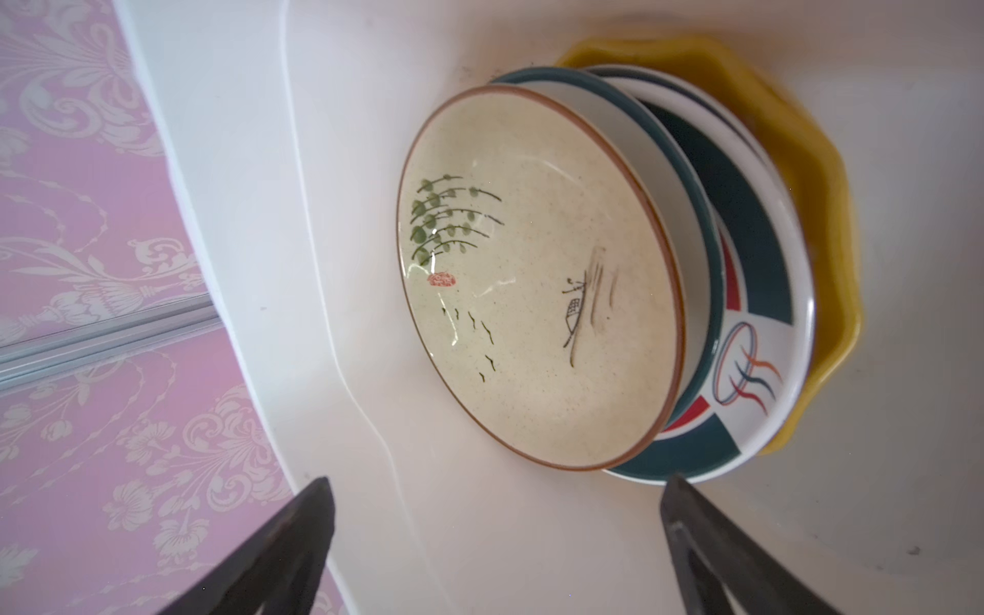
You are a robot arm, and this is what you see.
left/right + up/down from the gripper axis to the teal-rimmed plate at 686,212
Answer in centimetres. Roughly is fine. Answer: 6 cm to the right, 6 cm up.
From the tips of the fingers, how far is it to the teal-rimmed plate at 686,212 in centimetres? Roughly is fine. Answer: 10 cm.
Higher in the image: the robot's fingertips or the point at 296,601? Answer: The robot's fingertips.
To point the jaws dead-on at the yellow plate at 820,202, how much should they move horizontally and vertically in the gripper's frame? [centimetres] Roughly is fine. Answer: 10 cm to the right, 6 cm up.
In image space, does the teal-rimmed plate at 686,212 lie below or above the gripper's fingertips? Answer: Above.
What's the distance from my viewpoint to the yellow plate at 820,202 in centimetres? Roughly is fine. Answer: 11 cm.
